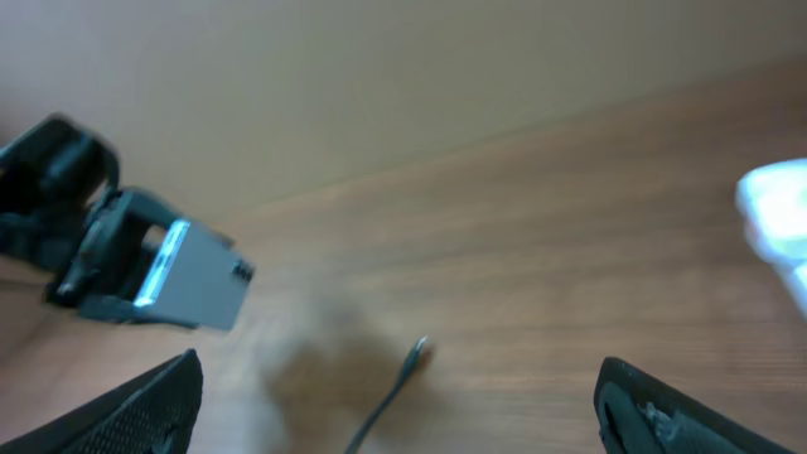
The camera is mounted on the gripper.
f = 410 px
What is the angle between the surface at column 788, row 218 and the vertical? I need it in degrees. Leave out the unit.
65
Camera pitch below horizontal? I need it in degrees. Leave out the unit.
33
